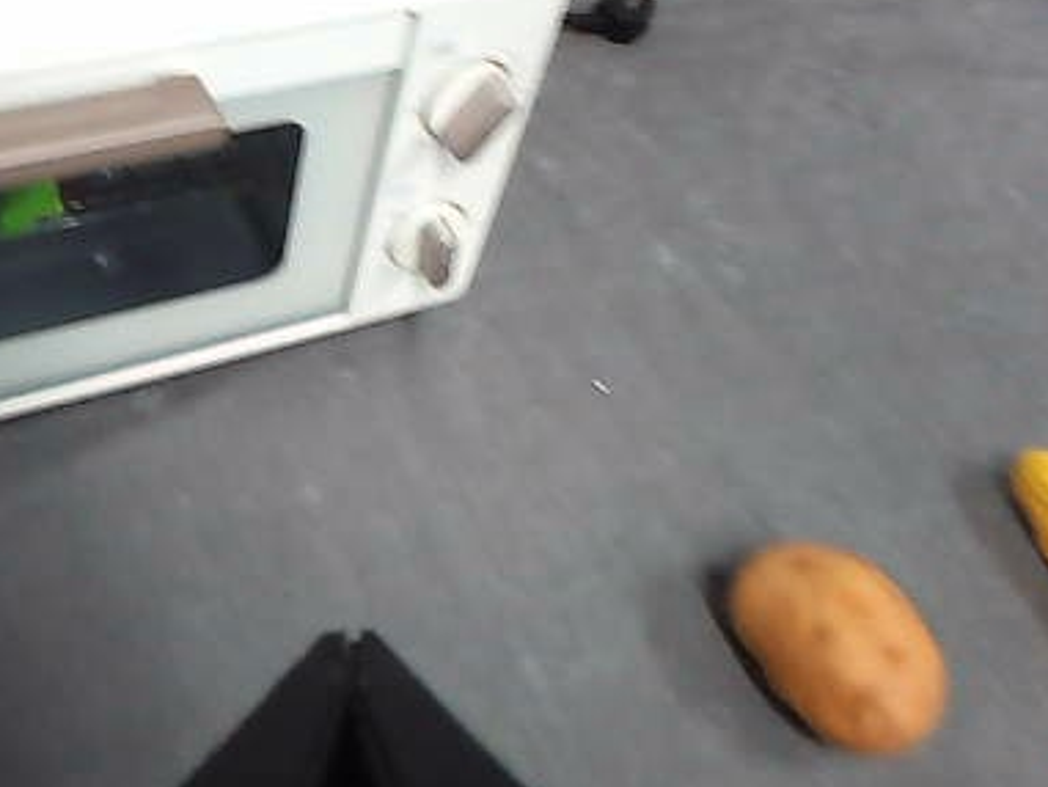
[request] I need the width of the brown potato near (832,628). [meters] Reply in plain English.
[reply] The physical width of the brown potato near (832,628) comes out to 0.063 m.
[request] Let me know the depth of the brown potato near (832,628). [meters] Reply in plain English.
[reply] In camera coordinates, the brown potato near (832,628) has a depth of 0.486 m.
